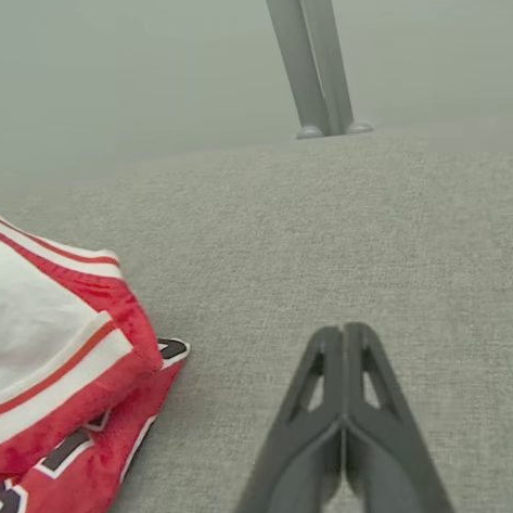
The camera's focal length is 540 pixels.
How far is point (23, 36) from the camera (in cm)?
70.7
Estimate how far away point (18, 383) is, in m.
0.201
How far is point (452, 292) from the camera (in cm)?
24.7
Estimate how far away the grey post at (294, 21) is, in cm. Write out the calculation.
Real size ≈ 7.6 cm
Opposite edges: (273, 27), (333, 13)
Size in pixels = √((333 - 273)² + (27 - 13)²) = 62 px
Distance = focal length × real size / size in pixels = 540 × 7.6 / 62 = 66.2 cm
